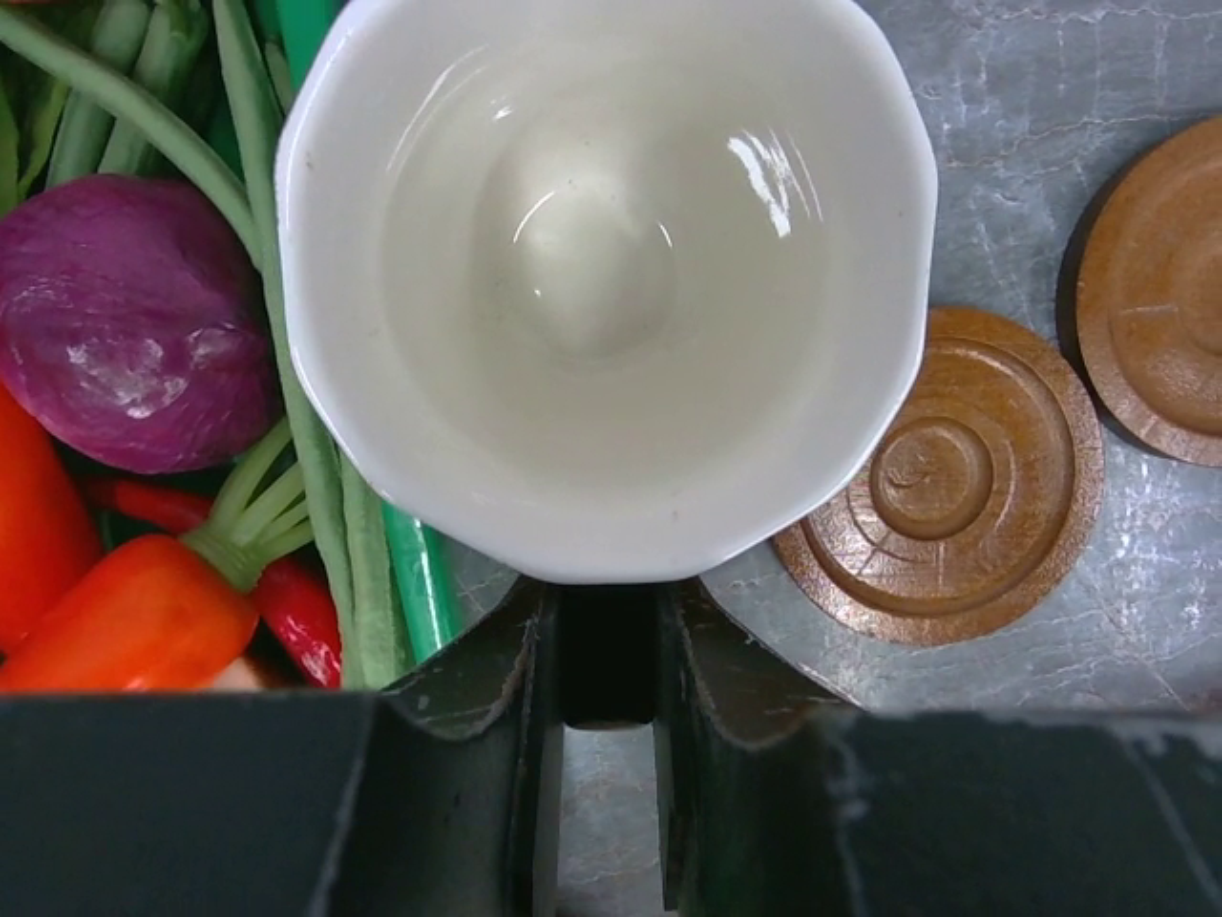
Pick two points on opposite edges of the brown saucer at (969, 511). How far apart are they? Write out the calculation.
Real span ≈ 10.8 cm
Edges: (867, 633), (1059, 355)
Span in the image = sqrt((1059 - 867)^2 + (633 - 355)^2) = 338 px
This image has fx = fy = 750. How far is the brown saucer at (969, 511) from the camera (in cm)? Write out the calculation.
Depth = focal length * real span / span in the image = 750 * 10.8 / 338 = 24.0 cm
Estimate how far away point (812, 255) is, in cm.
10.3
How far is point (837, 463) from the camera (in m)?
0.101
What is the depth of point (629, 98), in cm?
9.9
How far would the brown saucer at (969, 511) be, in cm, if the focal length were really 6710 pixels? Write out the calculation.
Depth = focal length * real span / span in the image = 6710 * 10.8 / 338 = 214.4 cm
